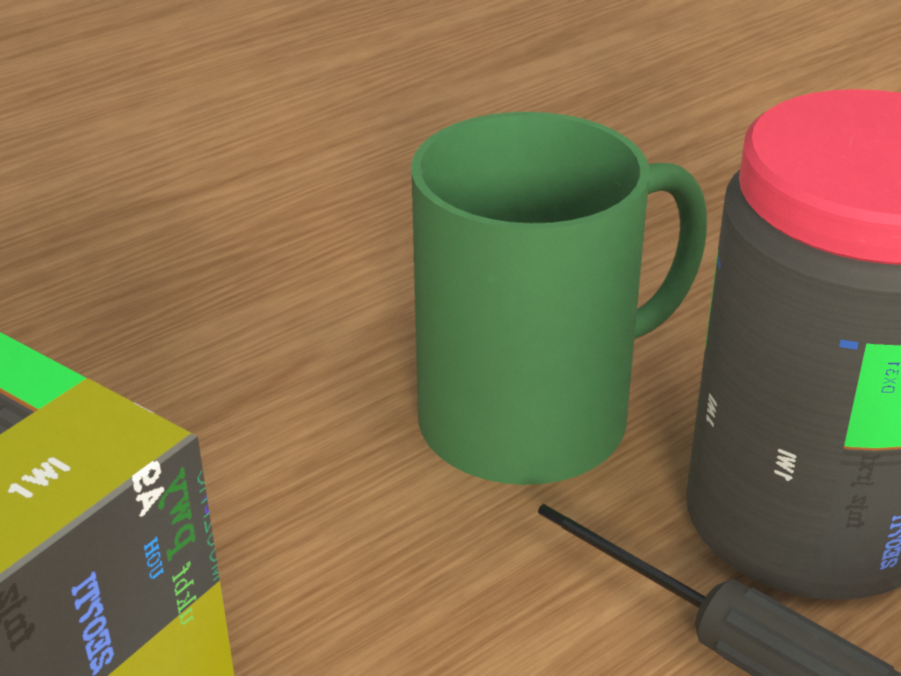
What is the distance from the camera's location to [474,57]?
2.464 ft

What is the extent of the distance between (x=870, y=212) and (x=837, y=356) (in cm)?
4.3

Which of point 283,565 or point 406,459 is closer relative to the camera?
point 283,565

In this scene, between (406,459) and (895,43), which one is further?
(895,43)

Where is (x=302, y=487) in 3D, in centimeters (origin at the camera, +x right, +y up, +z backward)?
(-5.1, -5.2, -47.0)

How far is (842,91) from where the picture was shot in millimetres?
400

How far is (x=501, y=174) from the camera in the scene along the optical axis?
1.578 ft

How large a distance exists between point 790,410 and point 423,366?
0.448ft

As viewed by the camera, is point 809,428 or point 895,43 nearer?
point 809,428

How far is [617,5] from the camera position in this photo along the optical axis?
0.81 m

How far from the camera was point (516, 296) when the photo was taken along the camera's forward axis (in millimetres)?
424

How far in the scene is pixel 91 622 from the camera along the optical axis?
237 millimetres

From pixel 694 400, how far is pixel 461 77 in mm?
291

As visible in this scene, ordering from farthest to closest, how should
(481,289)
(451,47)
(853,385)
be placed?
(451,47) > (481,289) > (853,385)

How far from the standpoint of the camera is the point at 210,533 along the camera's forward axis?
257 millimetres

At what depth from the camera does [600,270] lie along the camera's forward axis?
0.42 metres

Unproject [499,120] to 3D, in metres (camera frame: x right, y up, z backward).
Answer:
(0.017, 0.075, -0.468)

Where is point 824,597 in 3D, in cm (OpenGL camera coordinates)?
(11.5, -8.0, -41.8)

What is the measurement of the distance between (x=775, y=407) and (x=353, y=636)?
145mm

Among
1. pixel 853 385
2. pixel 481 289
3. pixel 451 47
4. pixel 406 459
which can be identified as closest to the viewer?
pixel 853 385

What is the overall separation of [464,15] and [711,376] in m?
0.44

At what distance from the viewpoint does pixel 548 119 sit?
46.8 centimetres

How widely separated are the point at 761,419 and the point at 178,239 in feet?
0.99
